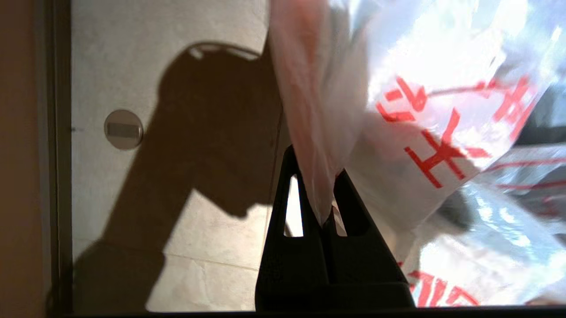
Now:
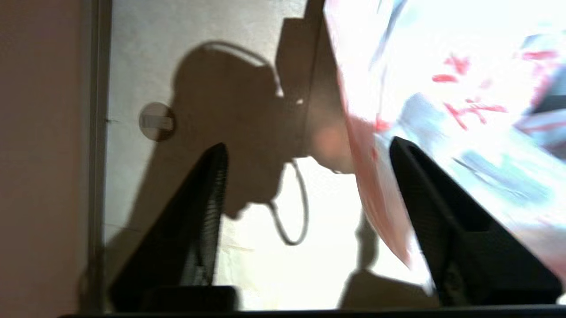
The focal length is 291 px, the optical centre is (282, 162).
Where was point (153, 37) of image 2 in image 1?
[116, 39]
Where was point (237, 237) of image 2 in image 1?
[212, 250]
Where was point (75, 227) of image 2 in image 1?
[37, 243]
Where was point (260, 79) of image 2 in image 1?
[231, 83]
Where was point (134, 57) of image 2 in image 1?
[96, 61]
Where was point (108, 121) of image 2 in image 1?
[72, 129]
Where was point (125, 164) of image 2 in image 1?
[91, 174]
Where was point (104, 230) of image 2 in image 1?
[72, 246]
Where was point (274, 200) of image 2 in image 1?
[250, 210]
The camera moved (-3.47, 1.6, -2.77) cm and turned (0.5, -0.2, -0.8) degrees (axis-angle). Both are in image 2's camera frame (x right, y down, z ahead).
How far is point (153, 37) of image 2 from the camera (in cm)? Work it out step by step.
Match in image 1: (116, 39)
Lens distortion: small
Without the rotation = (116, 39) rotated by (-0.5, 0.2, 0.8) degrees = (120, 40)
Disparity in x = 120 - 153 = -33 px
Pixels from centre = 120 - 282 = -162 px
Depth = (focal length * move right - pixels from centre * move ahead) / disparity = (291 * (-3.47) - (-162) * (-2.77)) / (-33) = (-1009.77 - 448.74) / (-33) = -1458.51 / (-33) = 44.2 cm
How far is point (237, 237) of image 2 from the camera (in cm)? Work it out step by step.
Match in image 1: (212, 250)
Lens distortion: small
Without the rotation = (212, 250) rotated by (-0.5, 0.2, 0.8) degrees = (212, 252)
Disparity in x = 212 - 237 = -25 px
Pixels from centre = 212 - 282 = -70 px
Depth = (focal length * move right - pixels from centre * move ahead) / disparity = (291 * (-3.47) - (-70) * (-2.77)) / (-25) = (-1009.77 - 193.9) / (-25) = -1203.67 / (-25) = 48.1 cm
